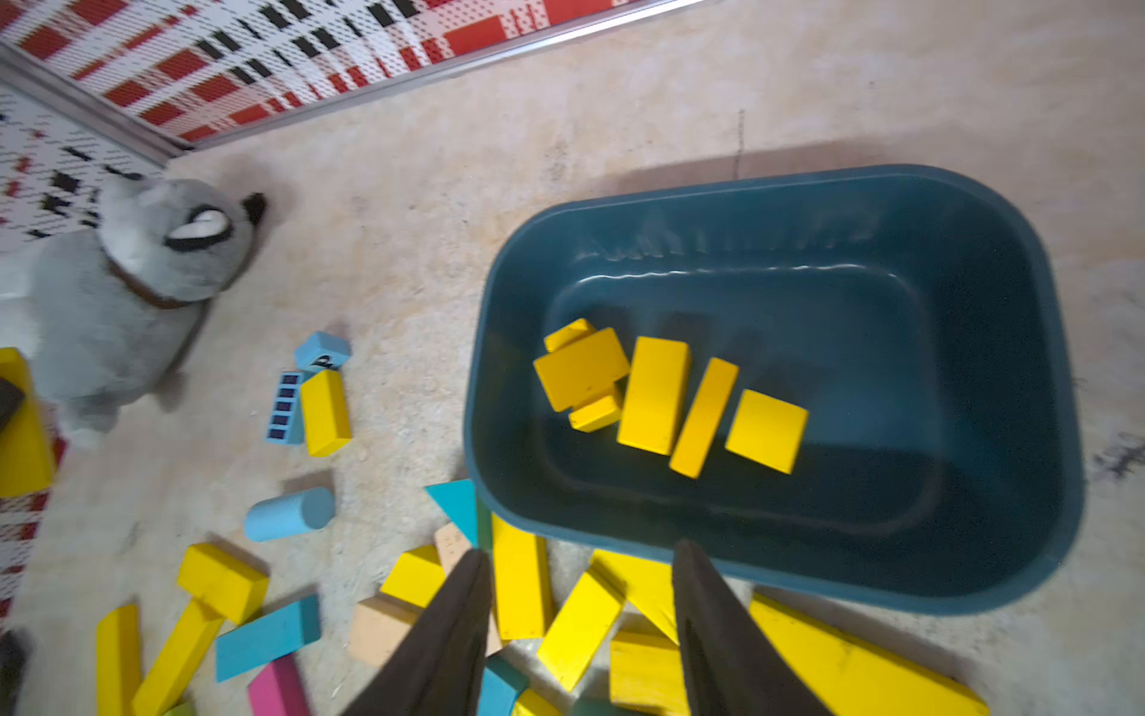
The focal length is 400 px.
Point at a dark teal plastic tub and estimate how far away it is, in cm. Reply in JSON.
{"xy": [868, 284], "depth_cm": 22.0}
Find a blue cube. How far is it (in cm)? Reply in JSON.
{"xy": [324, 351], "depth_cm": 32.9}
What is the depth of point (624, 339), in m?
0.262
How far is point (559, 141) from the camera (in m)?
0.328
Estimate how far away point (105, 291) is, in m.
0.364
